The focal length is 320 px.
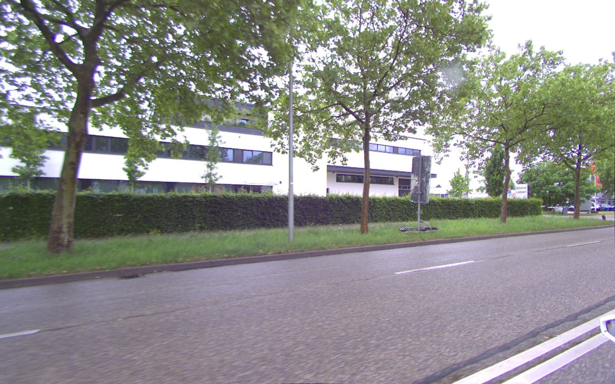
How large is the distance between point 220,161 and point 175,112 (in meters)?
17.9

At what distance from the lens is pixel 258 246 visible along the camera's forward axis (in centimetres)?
945

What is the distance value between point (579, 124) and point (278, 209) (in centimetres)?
1553

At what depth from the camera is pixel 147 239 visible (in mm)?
9562

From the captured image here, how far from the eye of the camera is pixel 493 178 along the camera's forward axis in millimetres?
32608

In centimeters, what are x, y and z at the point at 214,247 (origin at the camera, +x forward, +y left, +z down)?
(876, 265, 143)

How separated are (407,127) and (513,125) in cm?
975

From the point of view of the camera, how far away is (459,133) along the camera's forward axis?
64.4ft

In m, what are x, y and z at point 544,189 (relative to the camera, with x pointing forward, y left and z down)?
(37.56, -27.92, -0.50)

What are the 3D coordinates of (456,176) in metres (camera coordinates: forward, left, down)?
(49.50, -22.96, -2.73)

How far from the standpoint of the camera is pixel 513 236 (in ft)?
46.4

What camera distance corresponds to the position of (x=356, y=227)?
1361 centimetres

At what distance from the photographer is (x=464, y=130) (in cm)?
1928

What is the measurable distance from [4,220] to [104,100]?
5.92m

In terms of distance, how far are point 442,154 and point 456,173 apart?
32146 millimetres

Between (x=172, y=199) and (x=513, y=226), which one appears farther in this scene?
(x=513, y=226)

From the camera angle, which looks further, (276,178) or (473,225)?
(276,178)

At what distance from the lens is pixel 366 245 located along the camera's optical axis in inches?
429

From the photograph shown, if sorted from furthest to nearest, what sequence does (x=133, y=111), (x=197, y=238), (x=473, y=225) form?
(x=473, y=225) → (x=133, y=111) → (x=197, y=238)

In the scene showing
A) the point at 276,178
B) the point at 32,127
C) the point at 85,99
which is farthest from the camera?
the point at 276,178

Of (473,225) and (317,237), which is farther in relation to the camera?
(473,225)

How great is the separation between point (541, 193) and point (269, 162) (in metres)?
32.9

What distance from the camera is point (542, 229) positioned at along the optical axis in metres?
18.0
